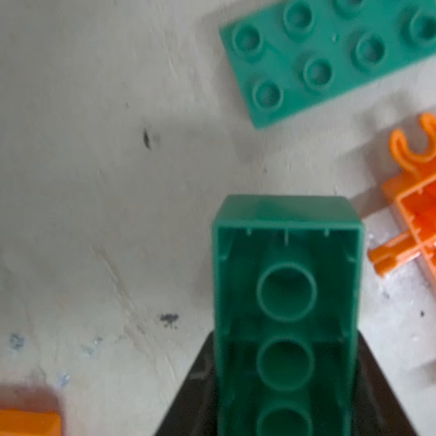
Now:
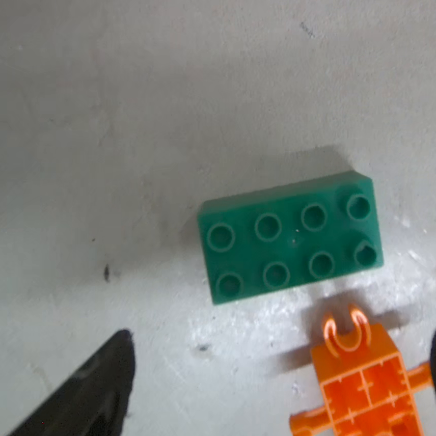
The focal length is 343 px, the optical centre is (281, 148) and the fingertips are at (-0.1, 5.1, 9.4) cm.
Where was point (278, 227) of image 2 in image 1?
[311, 15]
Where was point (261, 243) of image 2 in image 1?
[294, 38]
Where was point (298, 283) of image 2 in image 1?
[348, 82]
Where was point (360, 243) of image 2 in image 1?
[414, 13]
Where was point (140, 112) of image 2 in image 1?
out of view
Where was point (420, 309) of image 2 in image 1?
out of view
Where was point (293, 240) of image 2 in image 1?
[332, 31]
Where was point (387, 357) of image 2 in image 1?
out of view
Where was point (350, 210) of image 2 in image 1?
out of view
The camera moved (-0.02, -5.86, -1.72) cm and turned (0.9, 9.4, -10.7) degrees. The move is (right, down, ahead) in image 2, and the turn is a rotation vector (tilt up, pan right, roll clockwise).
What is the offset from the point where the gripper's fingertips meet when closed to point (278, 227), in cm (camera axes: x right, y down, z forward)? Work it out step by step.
Same point in image 1: (311, 15)
Lens distortion: small
Corrected for the turn = (311, 15) rotated by (-0.9, -9.4, 10.7) degrees = (278, 25)
Disparity in y = 25 - 227 = -202 px
Pixels from centre = 25 - 148 = -123 px
Depth = (focal length * move down - pixels from centre * move ahead) / disparity = (343 * (-5.86) - (-123) * (-1.72)) / (-202) = (-2009.98 - 211.56) / (-202) = -2221.54 / (-202) = 11.0 cm
Right of the camera = (x - centre x) * depth / focal length = (278 - 281) * 11.0 / 343 = -0.1 cm
Down from the camera = (y - centre y) * depth / focal length = (227 - 148) * 11.0 / 343 = 2.5 cm
Offset = (right, down, depth) - fingertips = (-0.1, 2.5, 11.0) - (-0.1, 5.1, 9.4) = (0.0, -2.6, 1.6) cm
Between the fingers? no
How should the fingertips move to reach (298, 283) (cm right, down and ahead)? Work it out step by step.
Same point in image 1: (348, 82)
Lens distortion: small
Corrected for the turn = (348, 82) rotated by (-0.9, -9.4, 10.7) degrees = (301, 97)
Disparity in y = 97 - 283 = -186 px
Pixels from centre = 97 - 148 = -51 px
Depth = (focal length * move down - pixels from centre * move ahead) / disparity = (343 * (-5.86) - (-51) * (-1.72)) / (-186) = (-2009.98 - 87.72) / (-186) = -2097.7 / (-186) = 11.3 cm
Right of the camera ~ 0.5 cm
Down from the camera ~ 4.2 cm
Offset = (right, down, depth) - fingertips = (0.5, 4.2, 11.3) - (-0.1, 5.1, 9.4) = (0.6, -0.9, 1.9) cm
Between the fingers? no
